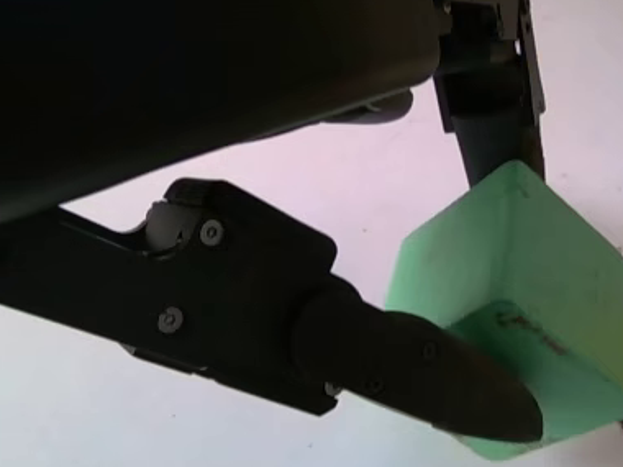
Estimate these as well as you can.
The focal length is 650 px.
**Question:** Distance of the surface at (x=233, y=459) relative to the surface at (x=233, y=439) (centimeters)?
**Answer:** 0.5

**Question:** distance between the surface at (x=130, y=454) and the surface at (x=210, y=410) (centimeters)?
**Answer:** 2.3

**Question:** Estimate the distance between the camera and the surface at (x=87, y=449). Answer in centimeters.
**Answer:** 17.0

